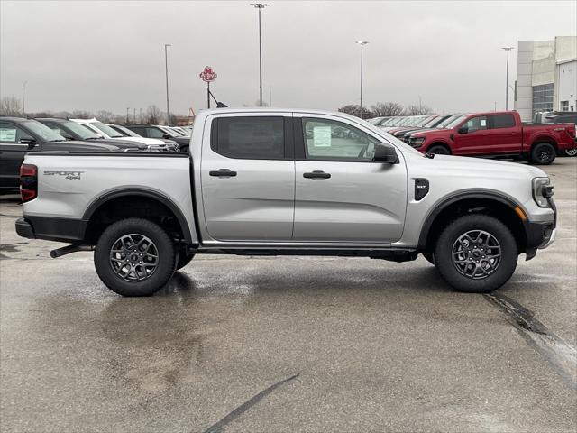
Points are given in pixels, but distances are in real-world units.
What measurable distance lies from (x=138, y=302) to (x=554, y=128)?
19.5 m

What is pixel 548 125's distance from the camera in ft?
74.6

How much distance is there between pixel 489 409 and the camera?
4023 mm

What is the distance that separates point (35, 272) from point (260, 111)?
333 centimetres

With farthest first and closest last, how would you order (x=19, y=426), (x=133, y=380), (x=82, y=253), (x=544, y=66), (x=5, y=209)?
(x=544, y=66) > (x=5, y=209) > (x=82, y=253) > (x=133, y=380) > (x=19, y=426)

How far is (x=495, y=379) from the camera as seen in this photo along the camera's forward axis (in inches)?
177

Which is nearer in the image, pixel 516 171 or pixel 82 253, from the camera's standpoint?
pixel 516 171

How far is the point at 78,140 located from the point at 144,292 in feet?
33.6

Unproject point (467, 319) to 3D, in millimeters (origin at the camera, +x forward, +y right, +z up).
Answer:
(5828, 1548, -893)

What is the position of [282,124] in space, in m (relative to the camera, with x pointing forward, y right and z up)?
(6.68, -0.06, 0.92)

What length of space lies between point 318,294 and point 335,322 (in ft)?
3.26

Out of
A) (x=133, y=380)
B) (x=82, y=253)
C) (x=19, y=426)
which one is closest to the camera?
(x=19, y=426)

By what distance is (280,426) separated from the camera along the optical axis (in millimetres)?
3801

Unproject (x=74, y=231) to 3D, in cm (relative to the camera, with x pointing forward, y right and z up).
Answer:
(656, -208, -14)

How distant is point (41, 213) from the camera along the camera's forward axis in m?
6.61

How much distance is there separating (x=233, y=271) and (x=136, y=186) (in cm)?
190

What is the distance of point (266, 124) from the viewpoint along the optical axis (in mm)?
6699

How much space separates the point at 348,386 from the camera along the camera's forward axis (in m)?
4.36

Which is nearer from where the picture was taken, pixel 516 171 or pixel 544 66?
pixel 516 171

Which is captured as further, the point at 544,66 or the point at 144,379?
the point at 544,66

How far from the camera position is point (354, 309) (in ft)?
20.1

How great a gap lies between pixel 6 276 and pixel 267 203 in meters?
3.27

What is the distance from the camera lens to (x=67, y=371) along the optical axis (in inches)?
183
